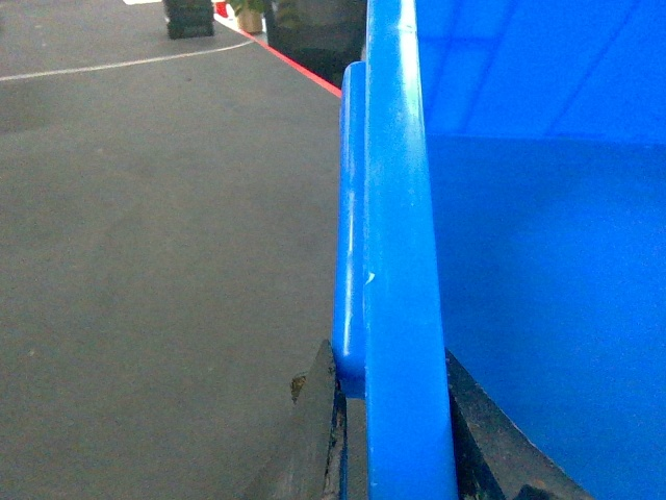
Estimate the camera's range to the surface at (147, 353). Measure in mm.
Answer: Around 413 mm
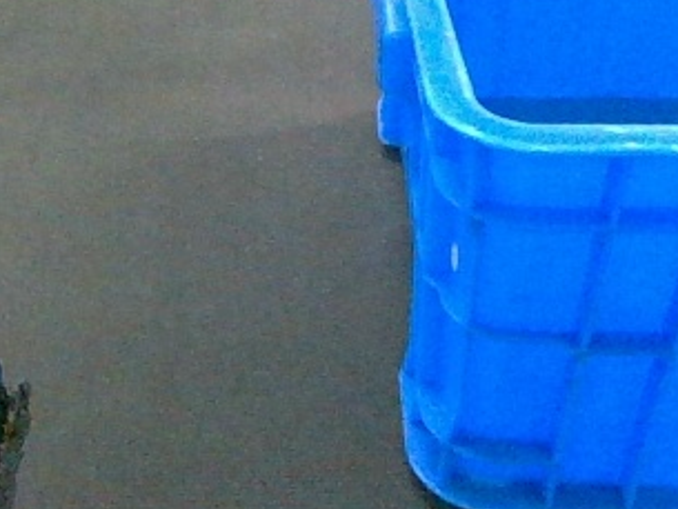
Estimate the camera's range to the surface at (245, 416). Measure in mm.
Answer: Around 386 mm
